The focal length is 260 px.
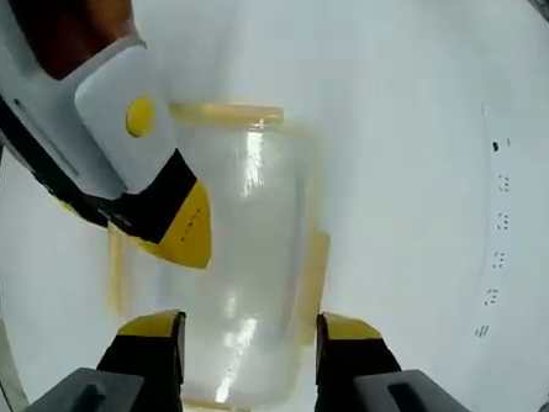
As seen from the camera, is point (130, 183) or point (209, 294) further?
point (209, 294)

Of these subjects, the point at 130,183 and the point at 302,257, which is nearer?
the point at 130,183

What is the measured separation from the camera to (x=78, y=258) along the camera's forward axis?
19.1 cm

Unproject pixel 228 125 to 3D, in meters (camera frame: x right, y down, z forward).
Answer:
(-0.036, -0.065, 0.201)

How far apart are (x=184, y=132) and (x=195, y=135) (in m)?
0.01

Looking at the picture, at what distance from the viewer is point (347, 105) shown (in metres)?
0.21

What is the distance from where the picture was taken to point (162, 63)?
0.655 feet

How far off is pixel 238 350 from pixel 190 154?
171 mm

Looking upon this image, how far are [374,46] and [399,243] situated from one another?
19.0 cm

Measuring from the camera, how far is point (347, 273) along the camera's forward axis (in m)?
0.20

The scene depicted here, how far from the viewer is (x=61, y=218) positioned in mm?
190

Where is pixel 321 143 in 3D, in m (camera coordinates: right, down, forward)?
(0.039, -0.050, 0.206)

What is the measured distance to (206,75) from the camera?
7.93 inches

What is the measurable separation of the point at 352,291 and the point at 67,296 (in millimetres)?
273

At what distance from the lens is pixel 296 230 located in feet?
0.67

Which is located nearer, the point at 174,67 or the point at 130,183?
the point at 130,183

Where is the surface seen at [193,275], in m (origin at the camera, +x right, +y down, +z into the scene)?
(-0.065, 0.057, 0.198)

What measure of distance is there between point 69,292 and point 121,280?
0.07 metres

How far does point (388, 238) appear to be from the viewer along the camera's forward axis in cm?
20.8

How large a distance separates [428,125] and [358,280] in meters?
0.16

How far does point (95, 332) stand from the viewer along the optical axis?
0.19 m
